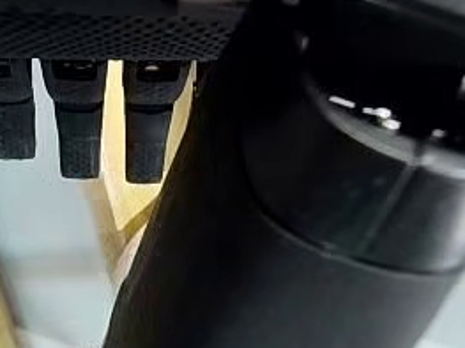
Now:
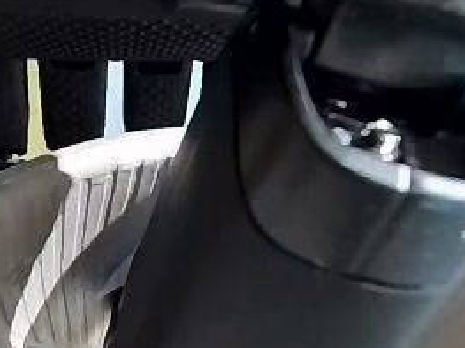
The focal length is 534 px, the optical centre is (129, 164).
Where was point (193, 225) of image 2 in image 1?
on the gripper
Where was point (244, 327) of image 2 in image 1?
on the gripper
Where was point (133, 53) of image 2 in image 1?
on the gripper
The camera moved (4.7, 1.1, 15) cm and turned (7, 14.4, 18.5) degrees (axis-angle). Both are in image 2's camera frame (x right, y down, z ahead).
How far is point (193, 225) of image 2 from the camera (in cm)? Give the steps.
In image 1: it moves with the camera, so can't triangulate
Estimated depth ≈ 6.2 cm
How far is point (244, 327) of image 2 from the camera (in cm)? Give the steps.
In image 1: it moves with the camera, so can't triangulate
Estimated depth ≈ 6.3 cm
